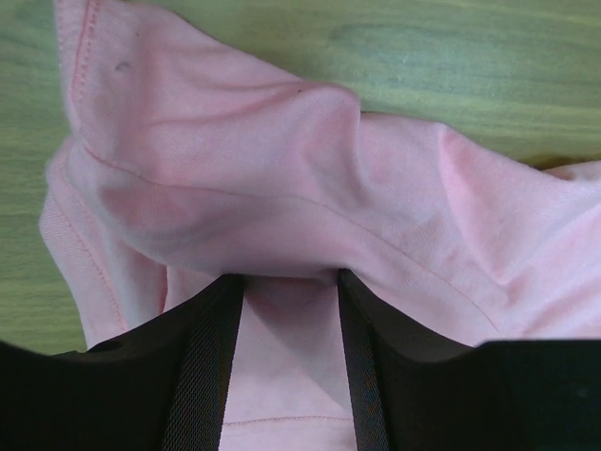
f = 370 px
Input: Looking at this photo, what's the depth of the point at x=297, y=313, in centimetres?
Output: About 15.6 centimetres
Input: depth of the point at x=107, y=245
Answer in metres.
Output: About 0.140 metres
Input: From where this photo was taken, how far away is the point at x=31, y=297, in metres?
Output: About 0.144 metres
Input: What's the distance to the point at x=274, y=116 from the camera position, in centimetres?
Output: About 12.5 centimetres
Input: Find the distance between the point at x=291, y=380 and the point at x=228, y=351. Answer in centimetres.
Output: About 5.6 centimetres
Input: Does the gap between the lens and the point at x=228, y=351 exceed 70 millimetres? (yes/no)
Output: Yes
